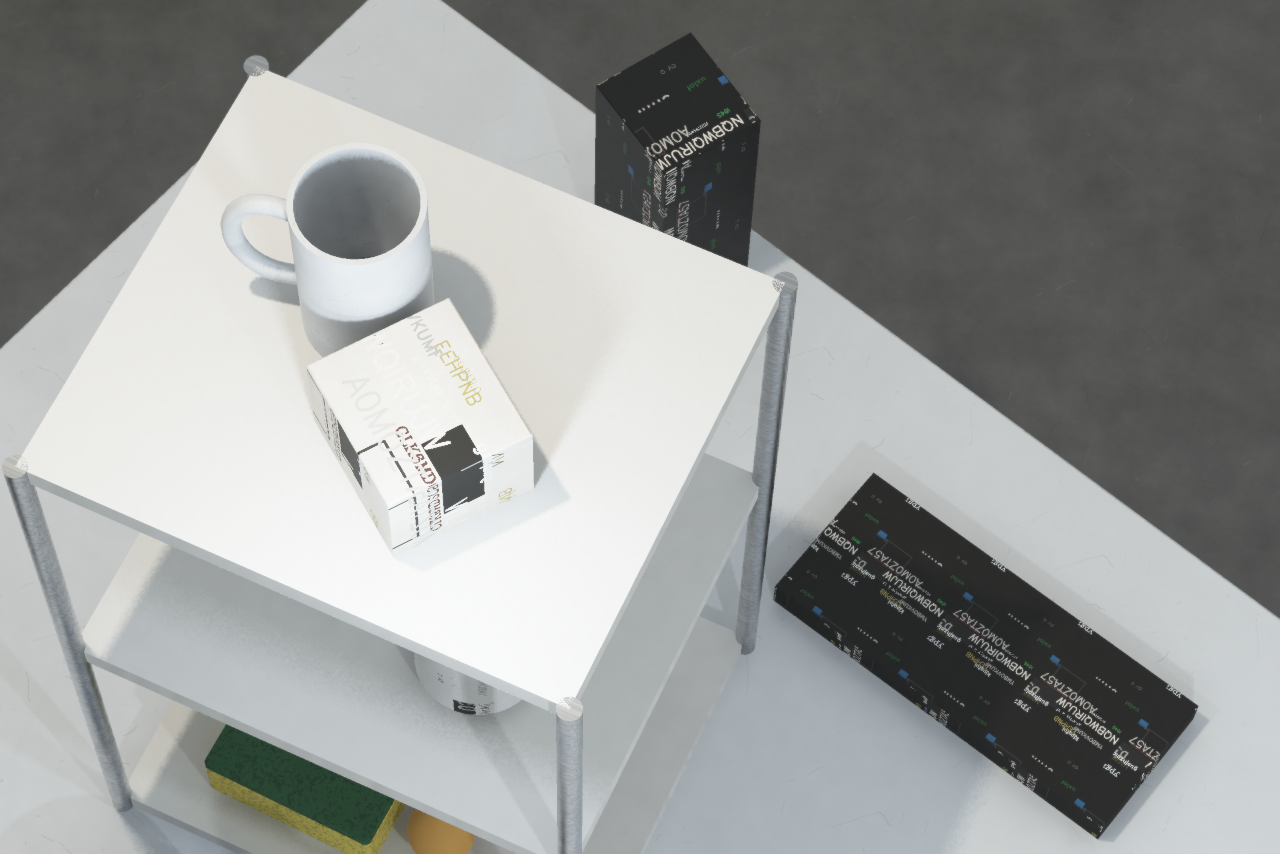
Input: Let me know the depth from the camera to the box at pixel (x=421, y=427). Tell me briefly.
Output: Around 1.66 metres.
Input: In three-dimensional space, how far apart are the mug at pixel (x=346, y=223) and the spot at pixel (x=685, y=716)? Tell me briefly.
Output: Estimated: 0.52 metres.
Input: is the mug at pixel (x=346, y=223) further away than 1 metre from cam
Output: yes
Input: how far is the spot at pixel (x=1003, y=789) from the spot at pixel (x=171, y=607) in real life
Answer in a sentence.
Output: My estimate is 0.53 metres.
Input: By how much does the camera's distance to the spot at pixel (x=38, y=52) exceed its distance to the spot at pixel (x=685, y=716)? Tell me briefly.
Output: Around 0.95 metres, I think.
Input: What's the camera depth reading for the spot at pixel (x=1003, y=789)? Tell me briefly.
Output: Somewhere near 2.13 metres.
